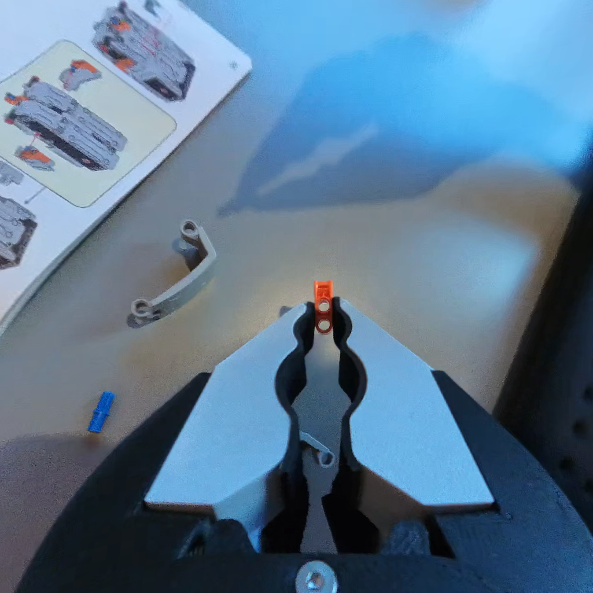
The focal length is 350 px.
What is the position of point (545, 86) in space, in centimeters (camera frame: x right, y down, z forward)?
(19.3, -15.8, 27.6)

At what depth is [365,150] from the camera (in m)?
0.218

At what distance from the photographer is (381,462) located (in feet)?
0.218

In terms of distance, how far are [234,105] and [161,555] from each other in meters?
0.204

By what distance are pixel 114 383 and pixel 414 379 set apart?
126 millimetres

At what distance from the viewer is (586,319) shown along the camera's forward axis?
196 mm

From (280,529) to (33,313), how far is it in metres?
0.139

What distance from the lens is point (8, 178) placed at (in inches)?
6.33

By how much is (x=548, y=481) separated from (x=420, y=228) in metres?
0.173

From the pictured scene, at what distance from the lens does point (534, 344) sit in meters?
0.199

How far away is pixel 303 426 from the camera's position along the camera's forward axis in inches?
6.54

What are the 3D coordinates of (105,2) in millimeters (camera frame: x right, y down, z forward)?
(-90, -139, 199)

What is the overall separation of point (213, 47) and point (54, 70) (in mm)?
76

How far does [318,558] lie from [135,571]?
0.095 ft

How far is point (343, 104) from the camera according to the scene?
0.222m

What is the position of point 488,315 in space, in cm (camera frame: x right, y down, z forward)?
(12.0, 1.3, 20.9)

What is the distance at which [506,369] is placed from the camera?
0.202 metres

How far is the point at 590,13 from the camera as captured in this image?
315 millimetres
